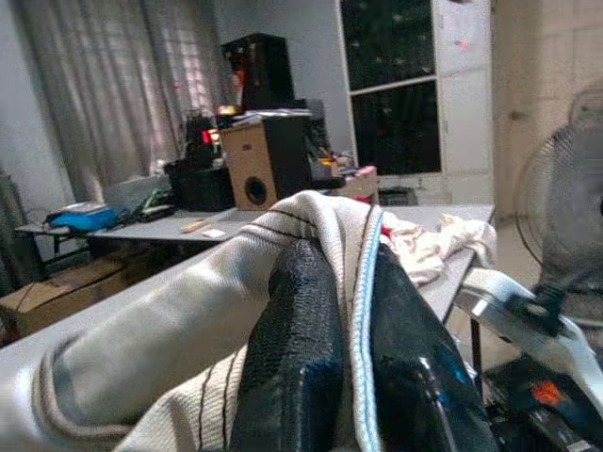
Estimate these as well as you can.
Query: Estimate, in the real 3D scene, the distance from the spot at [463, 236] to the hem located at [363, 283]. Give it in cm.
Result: 84
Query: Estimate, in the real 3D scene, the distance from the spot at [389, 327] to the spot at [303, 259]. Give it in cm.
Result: 2
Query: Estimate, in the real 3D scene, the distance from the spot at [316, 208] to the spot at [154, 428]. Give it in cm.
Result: 7
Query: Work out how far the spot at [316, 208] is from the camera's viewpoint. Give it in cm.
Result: 10
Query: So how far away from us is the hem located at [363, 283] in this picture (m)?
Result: 0.07
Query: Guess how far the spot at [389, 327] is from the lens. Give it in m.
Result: 0.06
